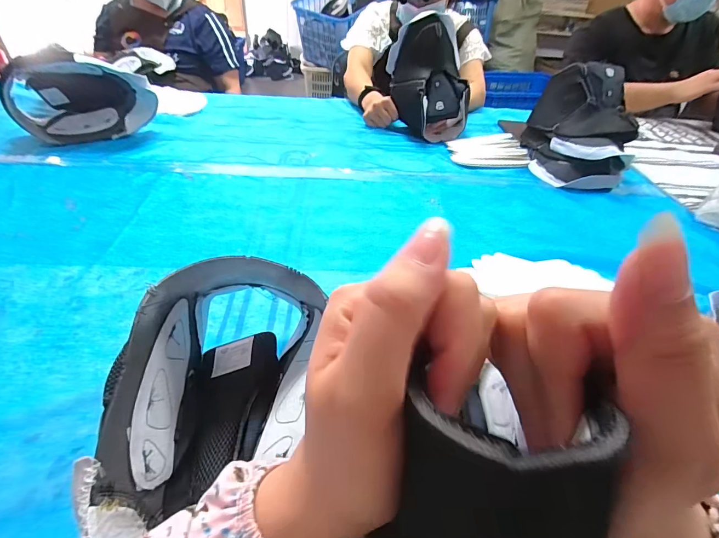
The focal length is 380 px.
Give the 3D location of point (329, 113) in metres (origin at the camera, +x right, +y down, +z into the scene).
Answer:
(-0.079, -0.398, 0.983)

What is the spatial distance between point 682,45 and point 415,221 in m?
1.156

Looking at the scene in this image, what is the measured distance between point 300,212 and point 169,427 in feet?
1.312

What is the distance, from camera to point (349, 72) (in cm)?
106.6

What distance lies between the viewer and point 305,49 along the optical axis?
2.564m

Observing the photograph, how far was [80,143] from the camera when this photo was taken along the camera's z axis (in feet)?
2.548

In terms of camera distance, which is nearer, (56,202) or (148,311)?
(148,311)

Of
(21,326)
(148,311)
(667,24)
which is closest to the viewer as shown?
(148,311)

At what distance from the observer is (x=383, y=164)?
2.592ft

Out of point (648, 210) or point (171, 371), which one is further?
point (648, 210)

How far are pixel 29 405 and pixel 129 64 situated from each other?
134.5 cm

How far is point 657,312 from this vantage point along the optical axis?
96 mm

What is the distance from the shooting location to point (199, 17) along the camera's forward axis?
1.346m

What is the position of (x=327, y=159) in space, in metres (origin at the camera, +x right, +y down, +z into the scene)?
(-0.067, -0.226, 0.789)

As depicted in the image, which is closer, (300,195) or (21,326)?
(21,326)

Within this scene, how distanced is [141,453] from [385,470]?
23.6 centimetres

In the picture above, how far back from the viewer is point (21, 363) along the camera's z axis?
0.377m

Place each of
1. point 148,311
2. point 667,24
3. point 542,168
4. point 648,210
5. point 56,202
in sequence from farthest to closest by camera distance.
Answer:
point 667,24, point 542,168, point 648,210, point 56,202, point 148,311

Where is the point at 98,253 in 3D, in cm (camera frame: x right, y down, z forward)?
(-36.7, -2.2, 51.6)

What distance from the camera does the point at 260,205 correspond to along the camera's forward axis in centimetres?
62.3

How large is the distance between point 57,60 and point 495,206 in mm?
842

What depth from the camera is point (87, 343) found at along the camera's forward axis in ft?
1.307

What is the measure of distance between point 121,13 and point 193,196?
46.37 inches
